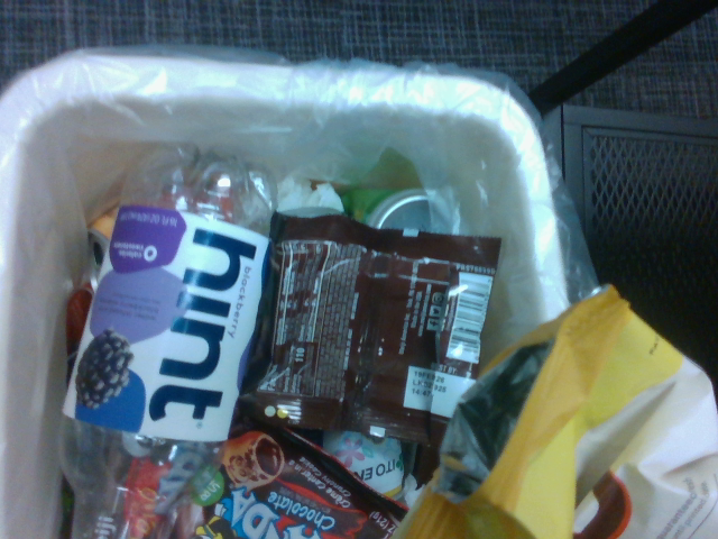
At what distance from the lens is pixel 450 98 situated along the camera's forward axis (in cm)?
35.1

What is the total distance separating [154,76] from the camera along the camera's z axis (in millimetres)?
325

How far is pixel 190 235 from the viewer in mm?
316

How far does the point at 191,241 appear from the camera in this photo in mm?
315

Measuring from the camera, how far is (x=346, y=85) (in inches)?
13.63

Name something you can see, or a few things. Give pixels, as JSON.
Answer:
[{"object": "chip bag", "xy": [551, 448]}, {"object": "trash bin", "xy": [34, 145]}]
